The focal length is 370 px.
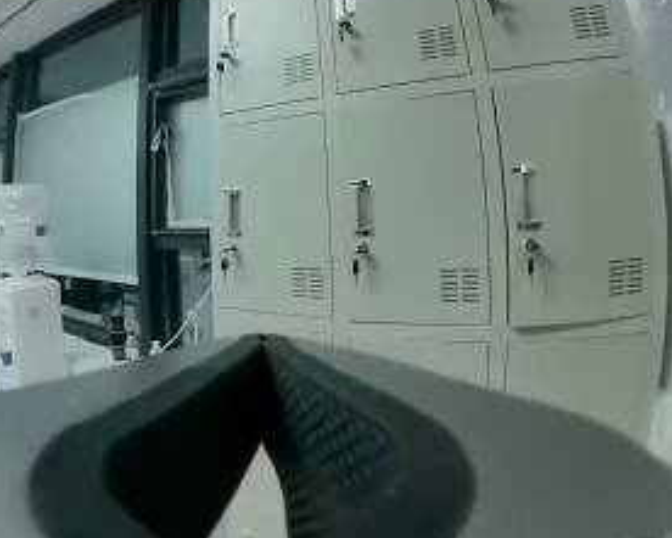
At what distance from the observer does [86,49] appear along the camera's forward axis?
1.941 metres

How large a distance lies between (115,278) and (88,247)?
0.331 metres

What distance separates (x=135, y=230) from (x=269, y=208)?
4.864ft

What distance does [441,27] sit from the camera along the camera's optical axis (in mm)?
600

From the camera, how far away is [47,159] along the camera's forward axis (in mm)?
2120

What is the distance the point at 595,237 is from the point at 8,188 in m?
2.181

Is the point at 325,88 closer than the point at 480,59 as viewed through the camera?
No

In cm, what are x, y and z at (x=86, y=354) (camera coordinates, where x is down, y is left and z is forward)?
(58.3, 142.6, 192.7)

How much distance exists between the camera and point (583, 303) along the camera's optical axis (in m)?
0.616

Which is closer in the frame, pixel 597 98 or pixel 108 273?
pixel 597 98

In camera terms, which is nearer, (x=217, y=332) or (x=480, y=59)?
(x=480, y=59)

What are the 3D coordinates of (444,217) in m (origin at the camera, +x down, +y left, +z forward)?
(-0.086, -0.196, 0.668)

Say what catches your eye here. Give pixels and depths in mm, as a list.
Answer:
- lockers (417, 132): 653 mm

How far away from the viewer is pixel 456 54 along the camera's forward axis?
1.981ft

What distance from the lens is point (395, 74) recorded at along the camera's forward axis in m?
0.643

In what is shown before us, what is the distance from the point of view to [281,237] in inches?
30.24

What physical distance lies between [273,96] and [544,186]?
0.558m

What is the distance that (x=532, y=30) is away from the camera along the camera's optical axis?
55.6cm
